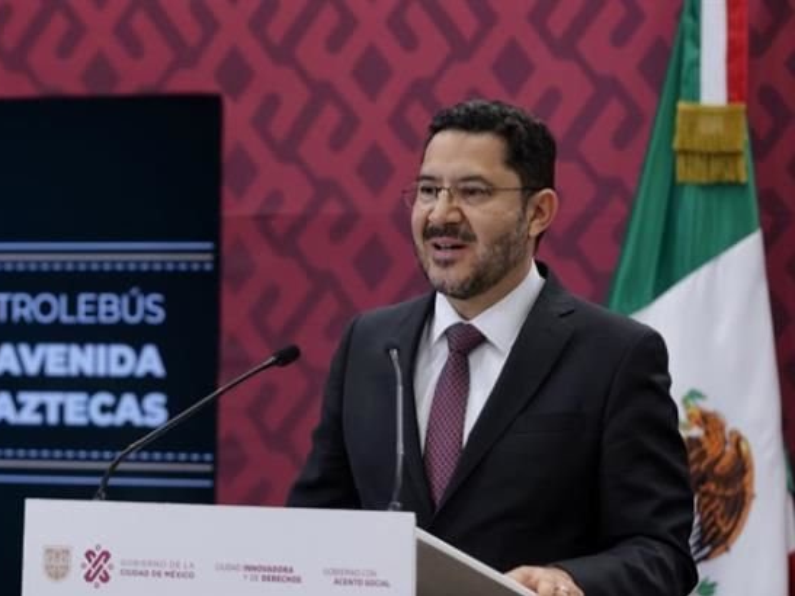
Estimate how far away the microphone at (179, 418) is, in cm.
457.0
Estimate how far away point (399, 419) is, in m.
4.453
